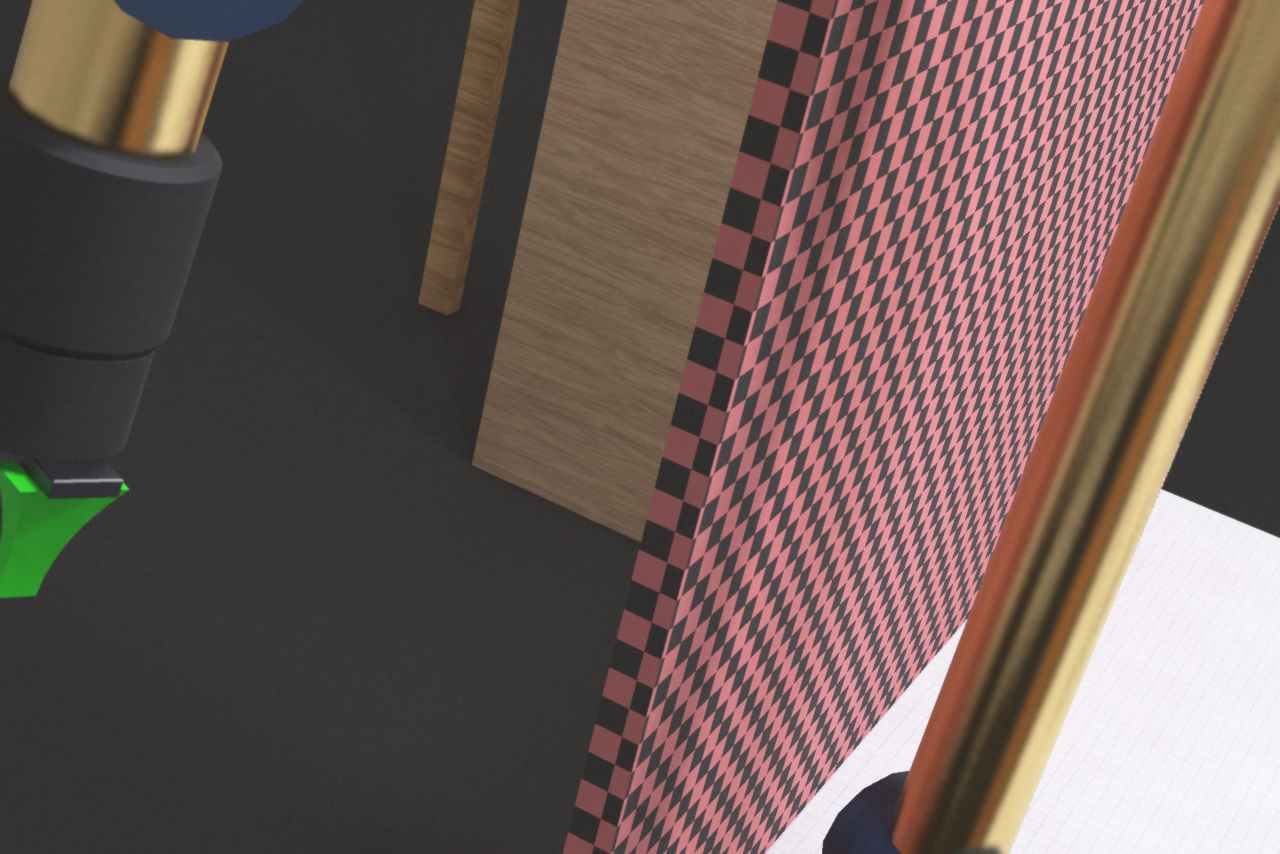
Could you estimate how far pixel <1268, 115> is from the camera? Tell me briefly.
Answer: Relative to the camera, pixel <1268, 115> sits at a depth of 29.8 inches.
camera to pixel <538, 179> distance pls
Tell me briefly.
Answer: The z-distance from the camera to pixel <538, 179> is 104.0 inches.
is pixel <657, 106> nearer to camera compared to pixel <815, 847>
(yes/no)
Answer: No.
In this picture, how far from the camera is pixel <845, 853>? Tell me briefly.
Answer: Seen from the camera, pixel <845, 853> lies at a depth of 36.6 inches.
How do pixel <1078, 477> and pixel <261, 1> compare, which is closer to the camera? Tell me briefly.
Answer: Between pixel <1078, 477> and pixel <261, 1>, the one that comes first in depth is pixel <261, 1>.
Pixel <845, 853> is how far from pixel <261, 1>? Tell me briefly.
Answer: Measured in 3D, the distance from pixel <261, 1> to pixel <845, 853> is 20.1 inches.
